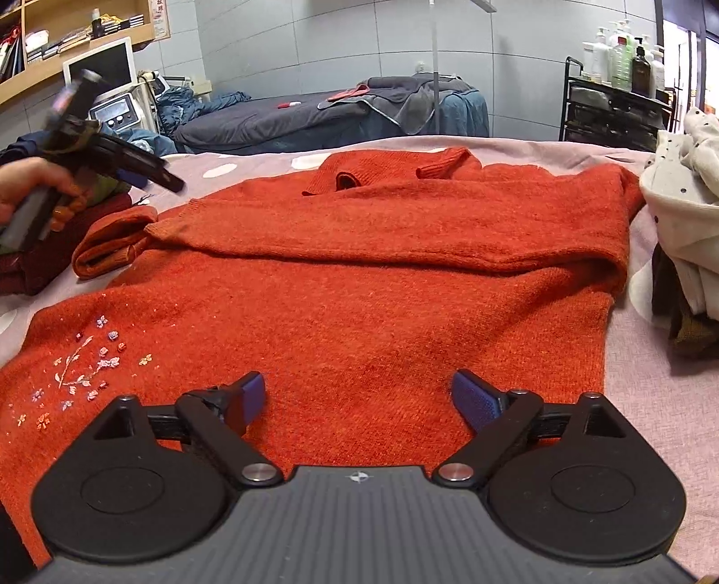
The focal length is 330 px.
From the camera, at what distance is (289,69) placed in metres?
1.660

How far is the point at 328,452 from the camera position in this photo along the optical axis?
123 mm

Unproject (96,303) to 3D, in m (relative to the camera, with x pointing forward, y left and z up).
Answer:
(0.213, 0.221, -0.008)

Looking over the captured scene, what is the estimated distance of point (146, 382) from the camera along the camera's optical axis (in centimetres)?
16.2

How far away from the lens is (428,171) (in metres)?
0.314

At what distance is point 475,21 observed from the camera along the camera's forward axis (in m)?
0.995

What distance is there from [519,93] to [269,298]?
1.413m

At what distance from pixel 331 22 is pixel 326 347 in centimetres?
187.4

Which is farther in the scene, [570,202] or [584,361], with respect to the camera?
[570,202]

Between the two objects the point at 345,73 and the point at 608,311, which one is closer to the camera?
the point at 608,311

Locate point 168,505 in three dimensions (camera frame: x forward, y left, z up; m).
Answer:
(0.042, 0.034, -0.036)

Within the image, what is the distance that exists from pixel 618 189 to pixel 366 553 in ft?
0.939

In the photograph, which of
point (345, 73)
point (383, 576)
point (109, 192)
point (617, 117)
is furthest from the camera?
point (345, 73)

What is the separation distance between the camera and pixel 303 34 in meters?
1.456

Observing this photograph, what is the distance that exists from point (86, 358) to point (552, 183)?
40.8cm

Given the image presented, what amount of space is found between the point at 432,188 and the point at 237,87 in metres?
2.387

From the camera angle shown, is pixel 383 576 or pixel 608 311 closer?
pixel 383 576

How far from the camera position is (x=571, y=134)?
75.4 cm

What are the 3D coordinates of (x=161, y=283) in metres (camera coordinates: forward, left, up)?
(0.252, 0.174, 0.010)

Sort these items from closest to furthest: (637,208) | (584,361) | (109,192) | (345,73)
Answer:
(584,361)
(637,208)
(109,192)
(345,73)

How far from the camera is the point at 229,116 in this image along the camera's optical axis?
4.511 ft

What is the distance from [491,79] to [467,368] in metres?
1.447

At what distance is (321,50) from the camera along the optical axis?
1471mm
